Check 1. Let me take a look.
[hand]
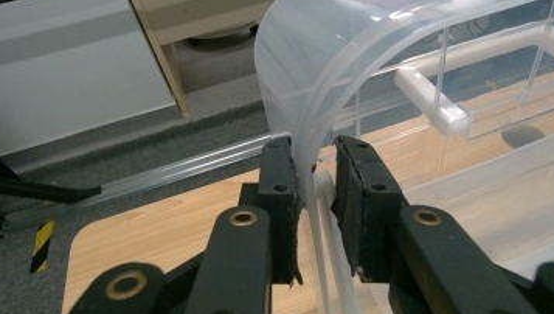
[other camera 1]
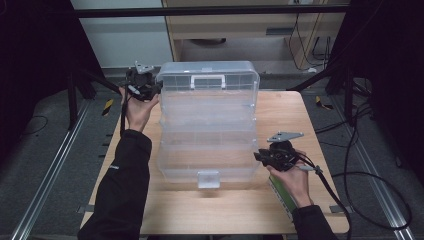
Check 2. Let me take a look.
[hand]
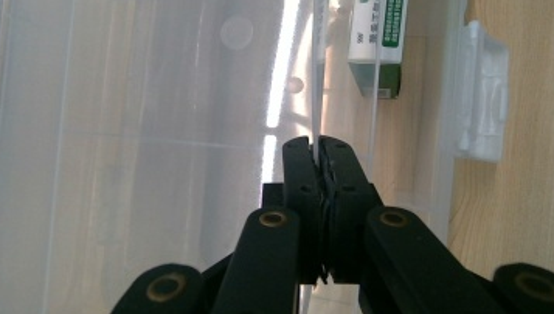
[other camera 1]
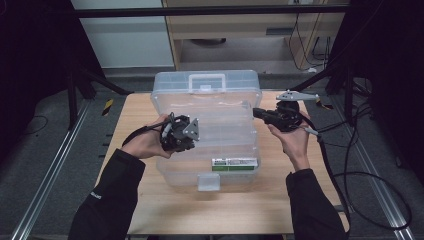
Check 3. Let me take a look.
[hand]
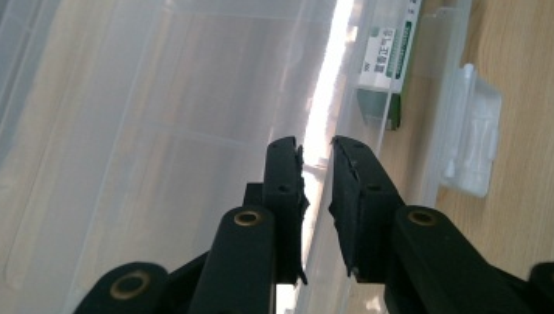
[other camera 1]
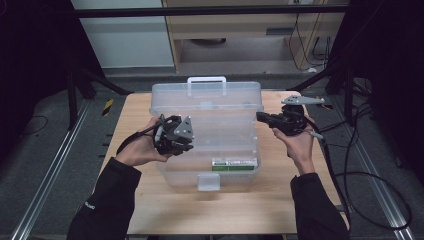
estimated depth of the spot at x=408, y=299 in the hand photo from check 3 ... 7.0 centimeters.
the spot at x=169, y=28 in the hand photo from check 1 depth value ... 121.4 centimeters.
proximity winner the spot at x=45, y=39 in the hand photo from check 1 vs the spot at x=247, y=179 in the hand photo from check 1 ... The spot at x=247, y=179 in the hand photo from check 1.
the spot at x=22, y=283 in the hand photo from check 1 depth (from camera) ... 103.8 centimeters.
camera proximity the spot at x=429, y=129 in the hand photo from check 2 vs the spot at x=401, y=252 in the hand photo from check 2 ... The spot at x=401, y=252 in the hand photo from check 2.
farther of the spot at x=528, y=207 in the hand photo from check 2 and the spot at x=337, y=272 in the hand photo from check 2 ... The spot at x=528, y=207 in the hand photo from check 2.
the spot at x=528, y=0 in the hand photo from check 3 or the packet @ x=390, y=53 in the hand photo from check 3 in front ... The packet @ x=390, y=53 in the hand photo from check 3.
